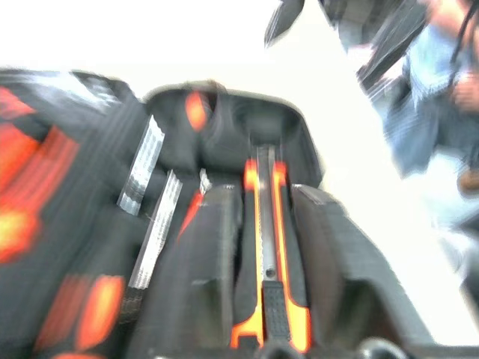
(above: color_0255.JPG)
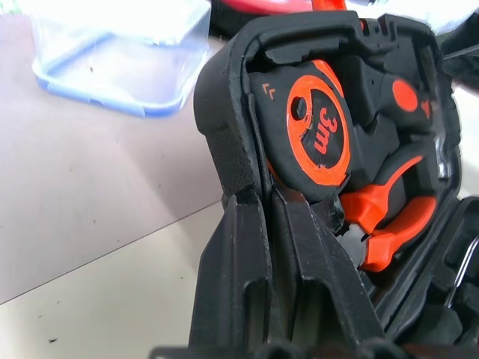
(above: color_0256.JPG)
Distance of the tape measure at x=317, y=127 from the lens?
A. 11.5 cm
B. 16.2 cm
A
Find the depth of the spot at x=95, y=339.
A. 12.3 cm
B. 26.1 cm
A
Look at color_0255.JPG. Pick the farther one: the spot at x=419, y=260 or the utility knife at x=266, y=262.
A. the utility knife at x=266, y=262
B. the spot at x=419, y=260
B
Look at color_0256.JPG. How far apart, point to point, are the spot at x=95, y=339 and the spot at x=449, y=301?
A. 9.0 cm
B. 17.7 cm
B
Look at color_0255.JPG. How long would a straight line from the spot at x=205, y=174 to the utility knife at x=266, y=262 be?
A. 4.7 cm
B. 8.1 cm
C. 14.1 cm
B
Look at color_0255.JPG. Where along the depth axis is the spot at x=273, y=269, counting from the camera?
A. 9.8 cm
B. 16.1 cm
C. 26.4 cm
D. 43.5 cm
B
